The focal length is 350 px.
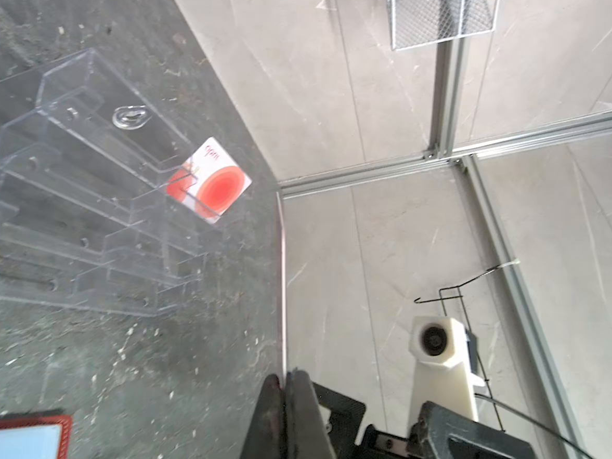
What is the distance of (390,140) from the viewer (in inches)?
32.98

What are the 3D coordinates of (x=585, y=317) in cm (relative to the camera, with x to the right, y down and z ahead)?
(52.4, 15.1, 69.9)

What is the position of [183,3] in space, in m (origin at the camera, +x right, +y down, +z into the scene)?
(-0.190, -0.326, 0.504)

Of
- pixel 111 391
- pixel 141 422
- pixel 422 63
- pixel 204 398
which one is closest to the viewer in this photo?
pixel 111 391

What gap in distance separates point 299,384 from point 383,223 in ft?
2.670

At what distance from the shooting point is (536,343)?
0.682 meters

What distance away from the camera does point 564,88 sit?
0.735 metres

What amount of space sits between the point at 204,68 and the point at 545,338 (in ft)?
2.460

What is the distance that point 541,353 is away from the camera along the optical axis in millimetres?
676

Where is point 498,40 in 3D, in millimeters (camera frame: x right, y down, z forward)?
(341, -316, 617)

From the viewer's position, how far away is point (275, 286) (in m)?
0.733

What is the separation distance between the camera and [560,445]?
0.633 meters

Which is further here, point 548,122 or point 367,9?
point 548,122

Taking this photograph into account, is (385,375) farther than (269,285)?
Yes

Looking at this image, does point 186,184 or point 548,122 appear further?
point 548,122

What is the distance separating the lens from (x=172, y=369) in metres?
0.360

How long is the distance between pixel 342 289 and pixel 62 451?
66.6cm

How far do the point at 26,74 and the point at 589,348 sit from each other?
35.37 inches

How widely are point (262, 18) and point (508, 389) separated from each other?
2.471ft

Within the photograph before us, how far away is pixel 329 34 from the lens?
0.577 metres

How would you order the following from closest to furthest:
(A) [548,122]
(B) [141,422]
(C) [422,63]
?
(B) [141,422] → (C) [422,63] → (A) [548,122]

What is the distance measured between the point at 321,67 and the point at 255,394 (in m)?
0.539

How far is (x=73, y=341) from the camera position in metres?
0.250
